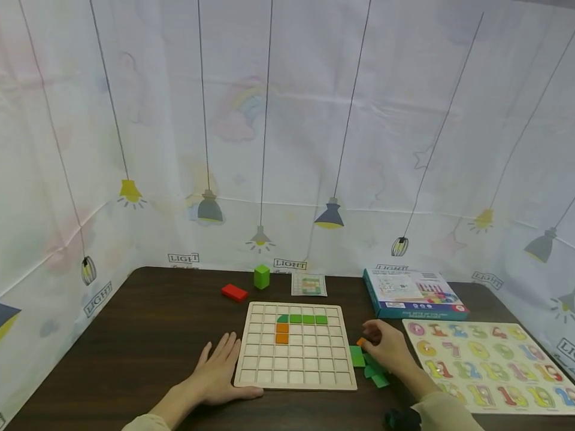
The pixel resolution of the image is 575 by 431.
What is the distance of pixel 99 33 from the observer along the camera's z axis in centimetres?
57.4

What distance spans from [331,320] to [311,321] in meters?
0.048

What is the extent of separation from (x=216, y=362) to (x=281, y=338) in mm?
141

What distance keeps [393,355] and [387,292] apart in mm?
224

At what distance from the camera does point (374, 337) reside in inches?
24.63

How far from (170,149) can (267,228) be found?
30.5 centimetres

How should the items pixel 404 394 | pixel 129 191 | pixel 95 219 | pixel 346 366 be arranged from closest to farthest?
pixel 404 394 < pixel 346 366 < pixel 95 219 < pixel 129 191

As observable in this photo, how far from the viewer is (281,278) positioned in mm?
835

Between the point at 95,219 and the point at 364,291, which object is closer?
the point at 95,219

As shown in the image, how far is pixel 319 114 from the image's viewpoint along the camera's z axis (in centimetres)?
60.7

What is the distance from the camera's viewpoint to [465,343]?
625 mm

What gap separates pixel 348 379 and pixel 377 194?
1.429 feet

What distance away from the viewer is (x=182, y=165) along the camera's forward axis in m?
0.706

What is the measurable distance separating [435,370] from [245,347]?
0.383 meters

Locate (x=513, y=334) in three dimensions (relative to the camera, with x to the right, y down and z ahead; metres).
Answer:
(0.527, 0.307, 0.651)

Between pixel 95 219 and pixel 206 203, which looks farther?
pixel 206 203

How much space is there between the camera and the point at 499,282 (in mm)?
780

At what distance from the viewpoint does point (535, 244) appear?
0.683m

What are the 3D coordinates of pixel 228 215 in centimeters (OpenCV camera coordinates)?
(-15.0, 0.0, 76.7)

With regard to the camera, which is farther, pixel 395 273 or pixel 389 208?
pixel 395 273

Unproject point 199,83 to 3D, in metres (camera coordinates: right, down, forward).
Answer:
(-0.174, -0.291, 0.599)

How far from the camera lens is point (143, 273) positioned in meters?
0.852

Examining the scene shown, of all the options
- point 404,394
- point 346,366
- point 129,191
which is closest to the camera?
point 404,394
